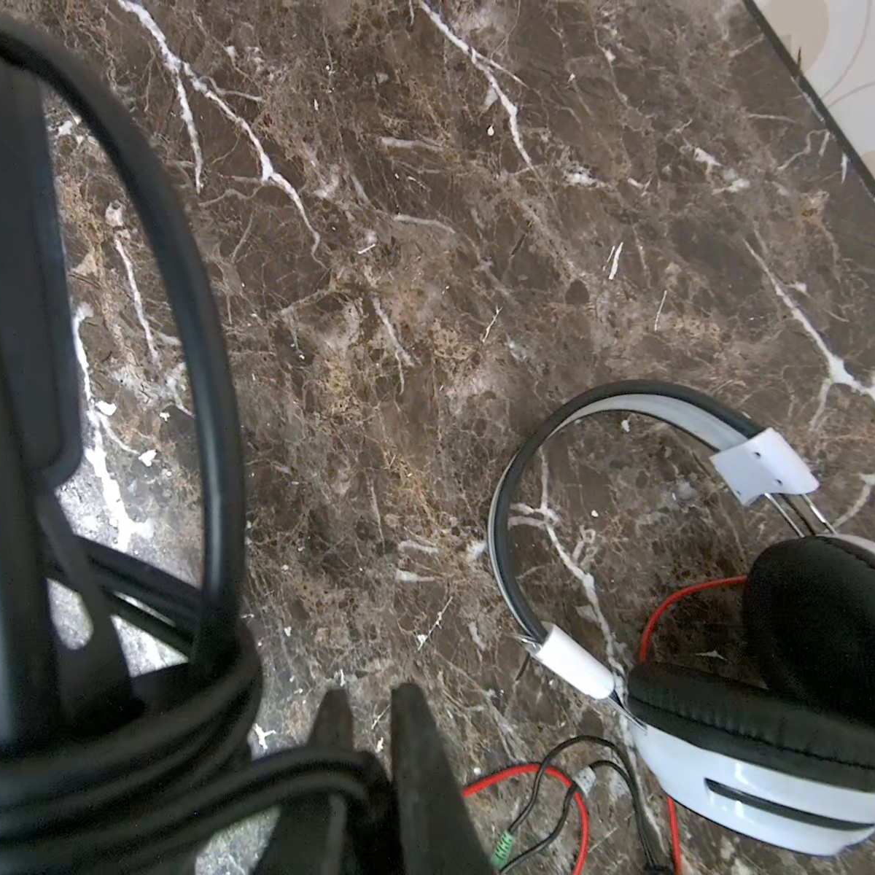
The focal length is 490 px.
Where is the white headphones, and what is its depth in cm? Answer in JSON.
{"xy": [780, 760], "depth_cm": 19.5}
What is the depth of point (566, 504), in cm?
30.2
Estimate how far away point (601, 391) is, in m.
0.28
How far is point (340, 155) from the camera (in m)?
0.33
